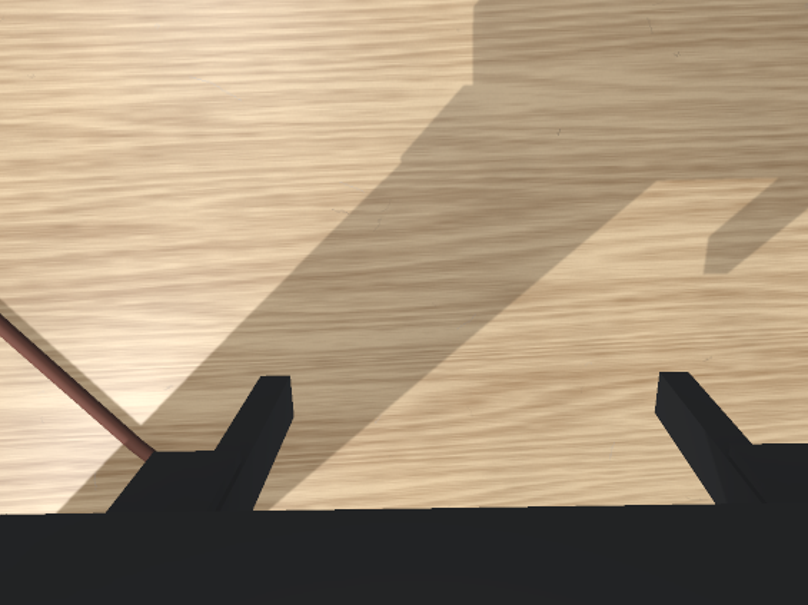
Does reaching pixel (269, 226) mean moving the hand left or right? -> left
Is pixel (371, 479) still farther away than 7 centimeters along the line the tool tip is pointing? -> No
pointing line of jaws within 3.5 centimeters of pixel (371, 479) -> No
How far ahead of the fingertips, along the gripper's axis, is pixel (269, 226)? Measure in cm. -> 3.8
How far above or below the gripper's pointing line is pixel (269, 226) in the wrist camera image? Measure in cm. -> up: 4.0
